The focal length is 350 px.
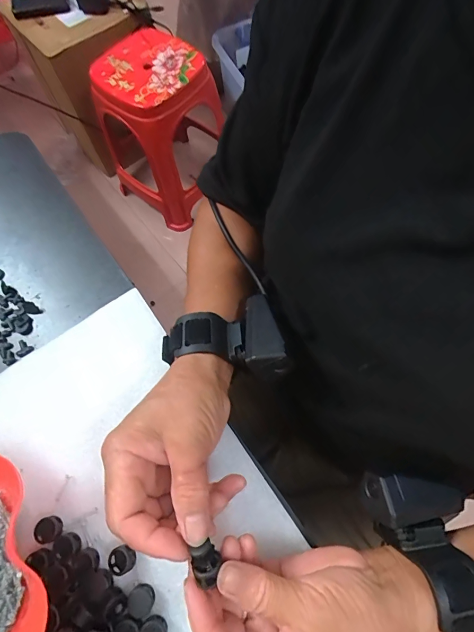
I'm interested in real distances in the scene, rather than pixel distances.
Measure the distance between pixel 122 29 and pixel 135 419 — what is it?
1451 millimetres

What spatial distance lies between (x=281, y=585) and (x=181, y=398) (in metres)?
0.116

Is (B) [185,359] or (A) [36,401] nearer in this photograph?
(B) [185,359]

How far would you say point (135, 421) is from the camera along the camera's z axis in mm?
214

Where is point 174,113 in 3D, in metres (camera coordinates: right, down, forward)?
(-0.175, -0.571, 0.990)

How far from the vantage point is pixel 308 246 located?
0.739ft

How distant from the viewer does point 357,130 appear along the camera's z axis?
0.612ft

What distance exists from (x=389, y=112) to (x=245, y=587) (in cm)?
25.8

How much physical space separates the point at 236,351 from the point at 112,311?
128 millimetres

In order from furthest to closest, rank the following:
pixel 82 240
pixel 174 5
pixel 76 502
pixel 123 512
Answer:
pixel 174 5 → pixel 82 240 → pixel 76 502 → pixel 123 512

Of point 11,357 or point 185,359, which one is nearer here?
point 185,359

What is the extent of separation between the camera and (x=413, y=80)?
0.162m

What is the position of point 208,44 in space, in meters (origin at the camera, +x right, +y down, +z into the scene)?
(-0.099, -0.951, 1.233)

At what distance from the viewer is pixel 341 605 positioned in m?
0.187

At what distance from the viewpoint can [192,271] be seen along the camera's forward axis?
319mm

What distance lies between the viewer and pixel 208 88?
1.049m

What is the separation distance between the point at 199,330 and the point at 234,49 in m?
1.524

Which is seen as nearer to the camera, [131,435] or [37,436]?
[131,435]

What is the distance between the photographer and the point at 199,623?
0.187 metres

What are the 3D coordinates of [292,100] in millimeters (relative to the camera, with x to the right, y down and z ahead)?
(35, -134, 218)

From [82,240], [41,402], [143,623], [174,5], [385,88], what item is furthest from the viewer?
[174,5]

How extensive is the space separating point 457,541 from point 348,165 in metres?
0.251

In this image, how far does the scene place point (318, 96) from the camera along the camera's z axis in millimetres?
203
